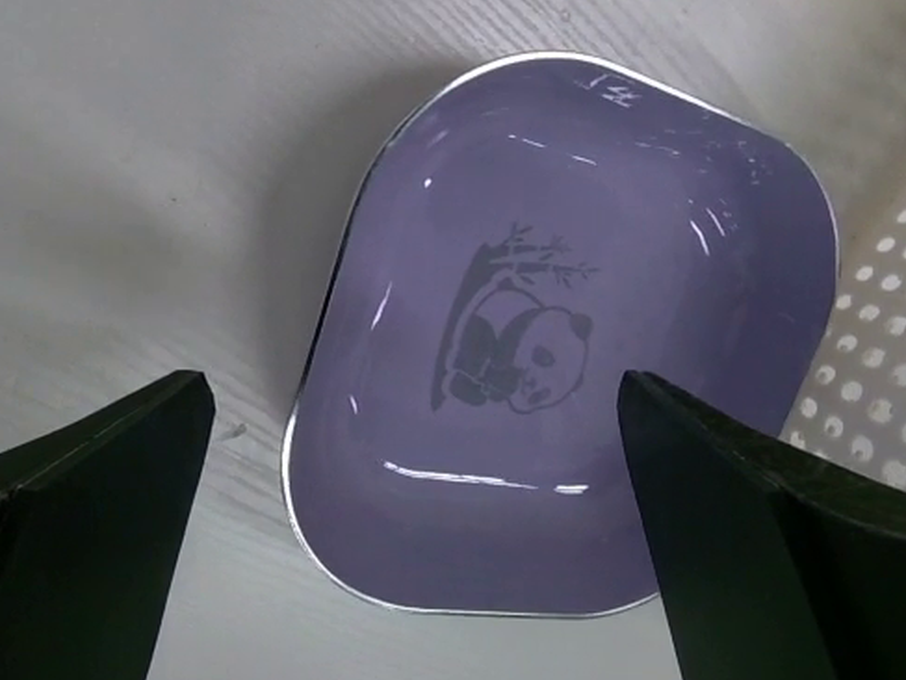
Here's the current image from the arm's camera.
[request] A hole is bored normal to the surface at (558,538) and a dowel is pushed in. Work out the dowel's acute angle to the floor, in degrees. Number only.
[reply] 32
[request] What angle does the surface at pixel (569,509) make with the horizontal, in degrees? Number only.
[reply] 38
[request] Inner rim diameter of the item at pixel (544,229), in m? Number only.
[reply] 0.146
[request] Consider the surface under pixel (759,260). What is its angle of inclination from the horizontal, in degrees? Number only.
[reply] 48
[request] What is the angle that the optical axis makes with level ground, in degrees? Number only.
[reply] 61
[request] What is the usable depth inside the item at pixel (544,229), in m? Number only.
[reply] 0.030
